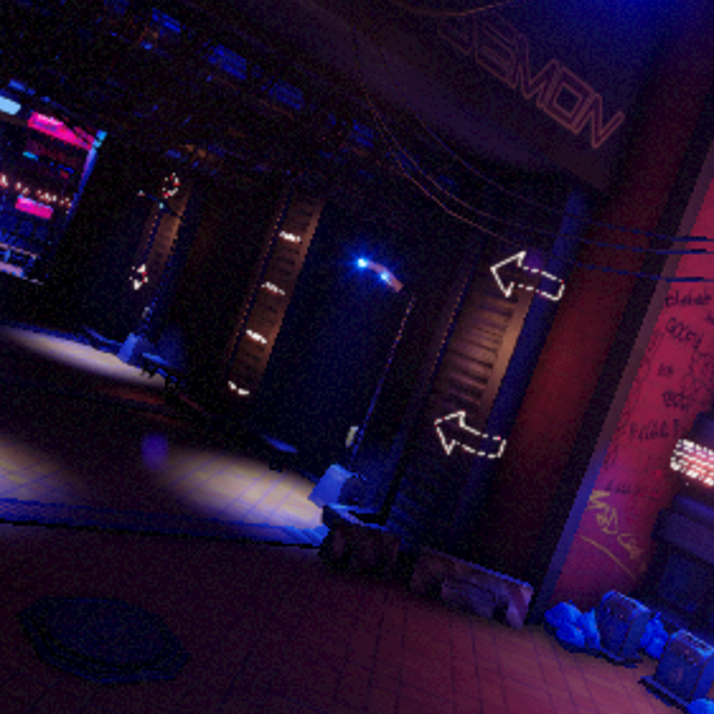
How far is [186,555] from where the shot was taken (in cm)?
1435

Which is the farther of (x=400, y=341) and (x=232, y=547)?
(x=400, y=341)

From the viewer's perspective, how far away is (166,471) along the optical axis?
18.8 m

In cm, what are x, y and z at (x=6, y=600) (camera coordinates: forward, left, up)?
(1071, 455, -316)

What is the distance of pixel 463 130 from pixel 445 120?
53cm

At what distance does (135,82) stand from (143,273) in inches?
698

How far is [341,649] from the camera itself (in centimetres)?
1285

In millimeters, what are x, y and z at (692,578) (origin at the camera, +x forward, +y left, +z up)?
(19448, -8042, -5273)

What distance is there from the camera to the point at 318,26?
44.6ft

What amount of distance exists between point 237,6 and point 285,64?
7.69ft

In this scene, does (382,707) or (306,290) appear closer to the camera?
(382,707)

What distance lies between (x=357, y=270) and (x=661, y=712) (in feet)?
45.5

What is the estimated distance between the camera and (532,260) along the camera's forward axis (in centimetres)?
1812

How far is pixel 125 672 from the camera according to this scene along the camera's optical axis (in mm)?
9966

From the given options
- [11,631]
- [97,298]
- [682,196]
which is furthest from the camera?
[97,298]

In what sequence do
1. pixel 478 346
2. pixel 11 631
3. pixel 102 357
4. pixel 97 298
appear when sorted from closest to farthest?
1. pixel 11 631
2. pixel 478 346
3. pixel 102 357
4. pixel 97 298

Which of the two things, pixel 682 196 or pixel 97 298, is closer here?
pixel 682 196

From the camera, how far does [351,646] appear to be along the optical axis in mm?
13075

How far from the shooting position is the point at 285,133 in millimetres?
17645

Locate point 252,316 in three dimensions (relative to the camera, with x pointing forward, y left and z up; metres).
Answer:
(26.31, 3.36, 1.35)

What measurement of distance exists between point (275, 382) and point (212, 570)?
37.5 feet

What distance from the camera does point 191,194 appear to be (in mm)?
30973

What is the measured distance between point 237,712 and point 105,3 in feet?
38.7
